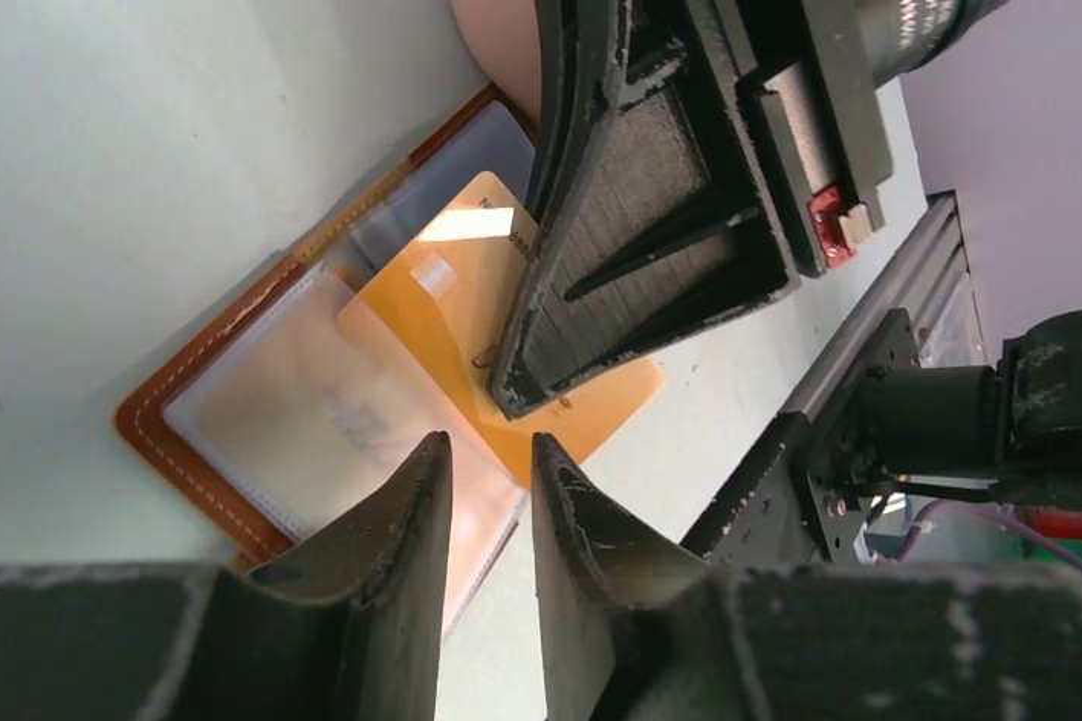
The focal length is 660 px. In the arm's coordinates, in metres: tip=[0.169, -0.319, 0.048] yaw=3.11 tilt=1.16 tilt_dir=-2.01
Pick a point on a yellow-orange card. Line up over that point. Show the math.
Yellow-orange card: pixel (442, 290)
Where the gripper would land: (390, 447)
Error right in the picture ≈ 0.003 m
Error up in the picture ≈ 0.041 m
Picture right, in the arm's axes = (cos(yaw), sin(yaw)) = (cos(3.11), sin(3.11)) = (-1.000, 0.032)
Picture up, in the arm's axes = (-sin(yaw), cos(yaw)) = (-0.032, -1.000)
Move = error right * picture right + error up * picture up = 0.003 * (-1.000, 0.032) + 0.041 * (-0.032, -1.000) = (-0.004, -0.041) m
Goal = tip + move = (0.169, -0.319) + (-0.004, -0.041) = (0.165, -0.360) m
Distance to move = sqrt((-0.004)^2 + (-0.041)^2) = 0.041 m
Lined up already (within 0.02 m)? 0.041 >= 0.02, so no
